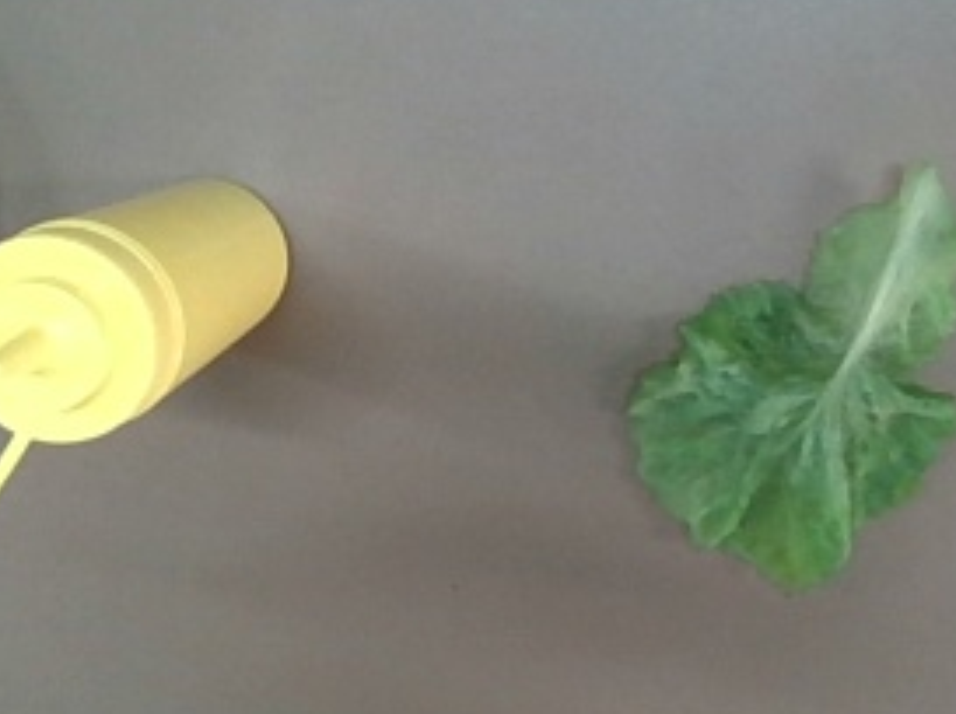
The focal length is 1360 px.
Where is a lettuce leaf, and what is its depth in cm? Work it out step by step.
Position in the image: (803, 397)
Edges: (743, 284), (926, 467)
Apparent span = sqrt((926 - 743)^2 + (467 - 284)^2) = 259 px
Real span ≈ 10.4 cm
Depth = focal length * real span / apparent span = 1360 * 10.4 / 259 = 54.6 cm
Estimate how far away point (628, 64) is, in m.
0.516
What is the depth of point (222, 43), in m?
0.523
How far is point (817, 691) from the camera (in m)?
0.576
